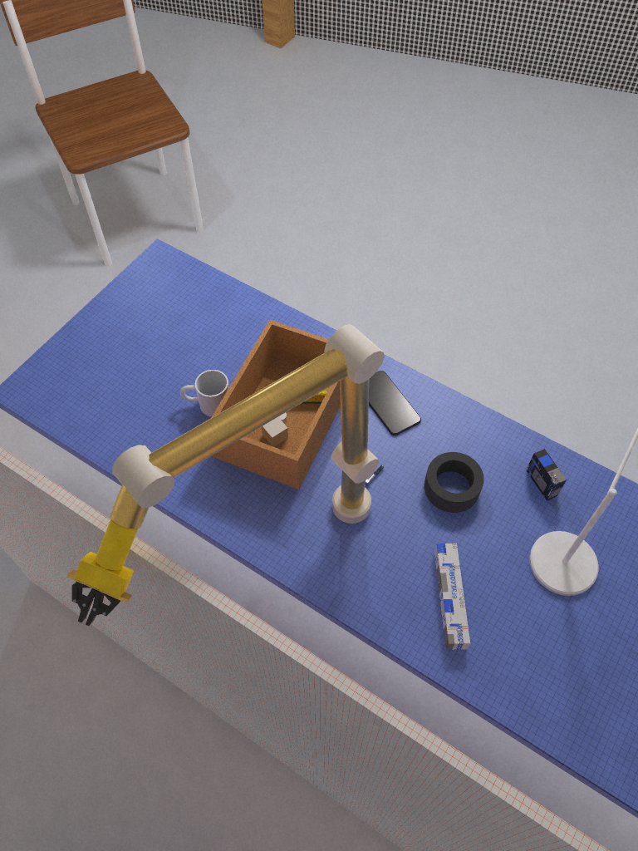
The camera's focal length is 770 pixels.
Point 586,577 and the mug located at 208,386: which one is nearer to the camera?
Answer:
Point 586,577 is closer.
The box located at 546,474 and point 94,594: which one is nearer to the camera?
Answer:
Point 94,594 is closer.
The phone located at 390,405 and point 545,225: which one is nearer to the camera?
Answer:
The phone located at 390,405 is closer.
depth from camera for the block located at 275,431
Measure in m.
Answer:
About 1.6 m from the camera.
Kindly provide the distance between the mug located at 208,386 and the box located at 546,474. Measure in m.
Answer:
I'd say 0.7 m.
So how far away from us is point 310,448 in this picture, in m?
Answer:
1.6 m, roughly.
What distance is point 437,506 from the camera at, in m?
Answer:
It's 1.6 m away.
